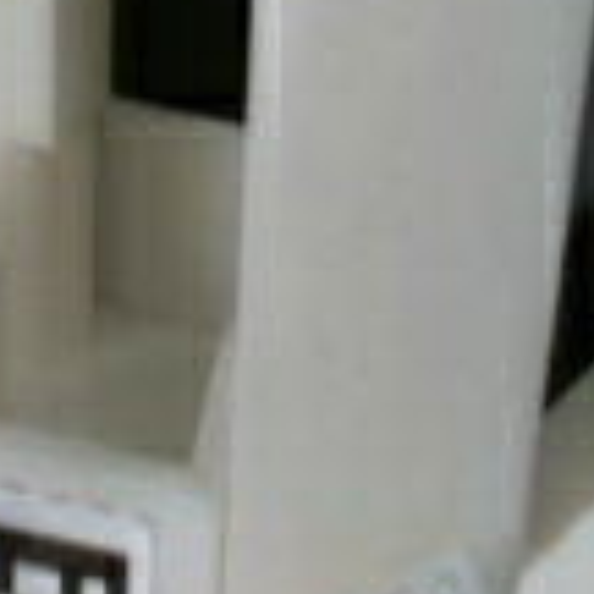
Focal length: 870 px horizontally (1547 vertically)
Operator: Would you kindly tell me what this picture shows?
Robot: It shows a blurry close-up of a wide, pale upright piece beside a recessed off-white structure, with part of a black-and-white pattern in the lower left corner.
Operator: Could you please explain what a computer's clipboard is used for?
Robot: It temporarily holds copied or cut content so that it can be pasted elsewhere.
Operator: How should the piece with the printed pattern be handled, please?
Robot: Gently, without covering or scratching the pattern.
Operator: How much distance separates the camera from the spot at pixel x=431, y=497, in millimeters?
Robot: about 93 mm
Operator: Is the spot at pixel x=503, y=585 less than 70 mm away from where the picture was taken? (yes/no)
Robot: no
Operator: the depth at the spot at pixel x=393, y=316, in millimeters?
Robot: about 90 mm
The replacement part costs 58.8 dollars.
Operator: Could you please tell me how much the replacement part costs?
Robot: 58.8 dollars
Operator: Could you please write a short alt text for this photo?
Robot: A blurry close-up of pale upright surfaces with dark gaps and part of a black-and-white marker.
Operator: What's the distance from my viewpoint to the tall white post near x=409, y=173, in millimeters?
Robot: about 87 mm
